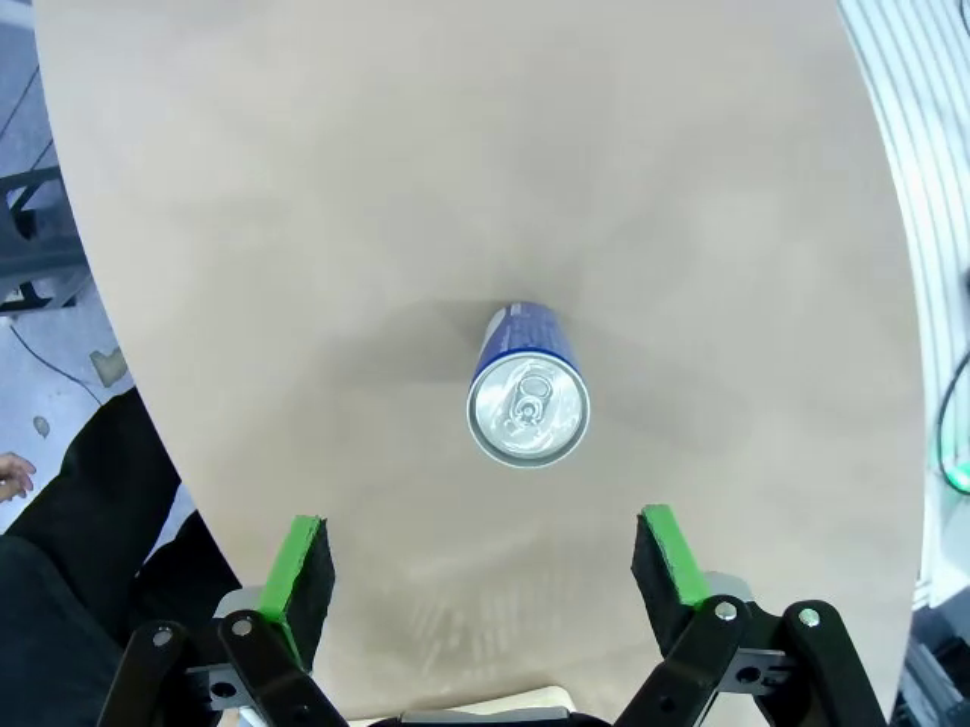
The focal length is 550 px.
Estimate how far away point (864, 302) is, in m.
0.330
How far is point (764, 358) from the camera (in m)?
0.346
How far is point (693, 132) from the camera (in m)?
0.309
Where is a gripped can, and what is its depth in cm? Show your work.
Location: (526, 394)
Opposite edges: (472, 385), (584, 385)
Size in the image = 584 - 472 = 112 px
Actual size: about 4.7 cm
Depth = focal length * actual size / size in the image = 550 * 4.7 / 112 = 23.1 cm
